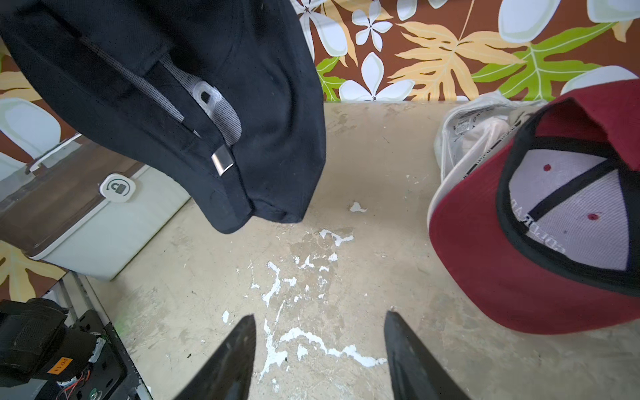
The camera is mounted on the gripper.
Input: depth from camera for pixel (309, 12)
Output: 580 millimeters
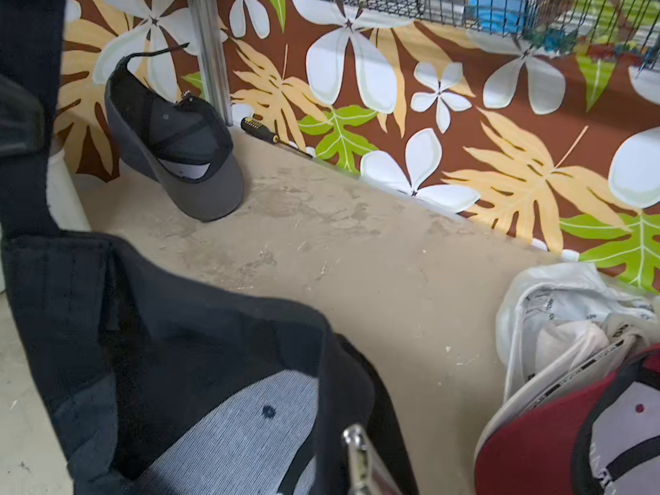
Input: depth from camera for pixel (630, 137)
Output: 499 millimeters
